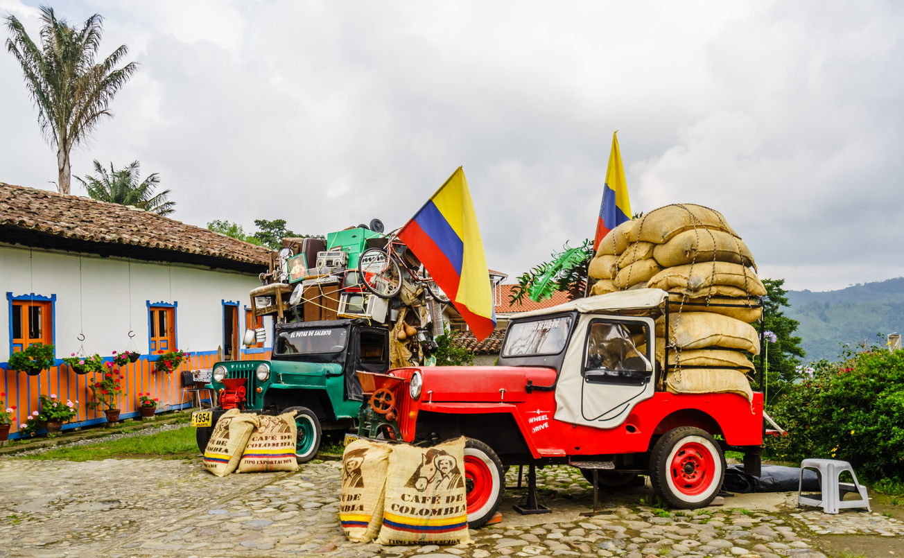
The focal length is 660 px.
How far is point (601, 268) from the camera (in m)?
7.727
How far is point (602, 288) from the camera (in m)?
7.758
